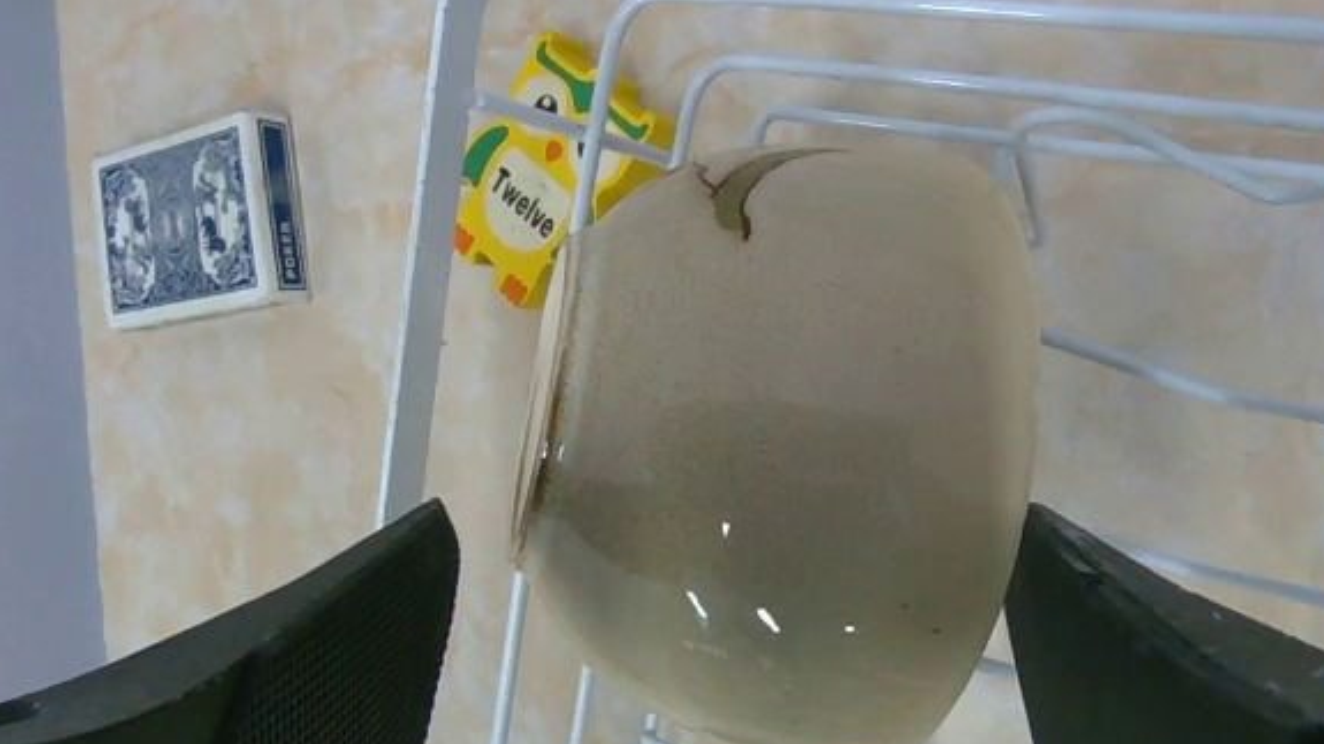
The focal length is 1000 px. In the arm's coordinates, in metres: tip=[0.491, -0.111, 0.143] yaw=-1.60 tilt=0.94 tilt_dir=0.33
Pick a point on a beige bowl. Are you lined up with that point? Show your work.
Beige bowl: at (781, 441)
Going straight down, the gripper lands at: (727, 530)
Gap right in the image ≈ 0.013 m
Gap up in the image ≈ 0.014 m
Image right, in the arm's axes = (cos(yaw), sin(yaw)) = (cos(-1.60), sin(-1.60)) = (-0.029, -1.000)
Image up, in the arm's axes = (-sin(yaw), cos(yaw)) = (1.000, -0.029)
Move = gap right · image right + gap up · image up = 0.013 · (-0.029, -1.000) + 0.014 · (1.000, -0.029) = (0.014, -0.013) m
Goal = tip + move = (0.491, -0.111) + (0.014, -0.013) = (0.505, -0.124) m
Distance to move = √(0.014² + (-0.013)²) = 0.019 m
Lined up (within 0.02 m)? 0.019 < 0.02, so yes
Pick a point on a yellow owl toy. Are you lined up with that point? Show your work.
Yellow owl toy: at (519, 169)
Going straight down, the gripper lands at: (727, 530)
Gap right in the image ≈ -0.114 m
Gap up in the image ≈ 0.085 m
Image right, in the arm's axes = (cos(yaw), sin(yaw)) = (cos(-1.60), sin(-1.60)) = (-0.029, -1.000)
Image up, in the arm's axes = (-sin(yaw), cos(yaw)) = (1.000, -0.029)
Move = gap right · image right + gap up · image up = -0.114 · (-0.029, -1.000) + 0.085 · (1.000, -0.029) = (0.088, 0.112) m
Goal = tip + move = (0.491, -0.111) + (0.088, 0.112) = (0.579, 0.001) m
Distance to move = √(0.088² + 0.112²) = 0.142 m
Lined up (within 0.02 m)? 0.142 ≥ 0.02, so no
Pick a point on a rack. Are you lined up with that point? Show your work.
Rack: at (1081, 125)
Going straight down, the gripper lands at: (727, 530)
Gap right in the image ≈ 0.038 m
Gap up in the image ≈ 0.084 m
Image right, in the arm's axes = (cos(yaw), sin(yaw)) = (cos(-1.60), sin(-1.60)) = (-0.029, -1.000)
Image up, in the arm's axes = (-sin(yaw), cos(yaw)) = (1.000, -0.029)
Move = gap right · image right + gap up · image up = 0.038 · (-0.029, -1.000) + 0.084 · (1.000, -0.029) = (0.083, -0.040) m
Goal = tip + move = (0.491, -0.111) + (0.083, -0.040) = (0.574, -0.151) m
Distance to move = √(0.083² + (-0.040)²) = 0.092 m
Lined up (within 0.02 m)? 0.092 ≥ 0.02, so no
